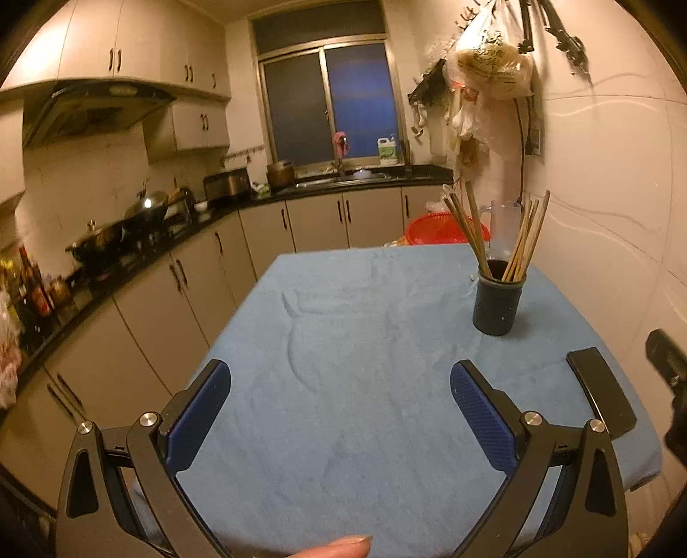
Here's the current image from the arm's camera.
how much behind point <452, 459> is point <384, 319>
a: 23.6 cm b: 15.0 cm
a

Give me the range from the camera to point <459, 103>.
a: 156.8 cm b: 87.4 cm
b

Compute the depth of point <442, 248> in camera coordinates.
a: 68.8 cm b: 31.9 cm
a

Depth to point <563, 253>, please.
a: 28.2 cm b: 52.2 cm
b

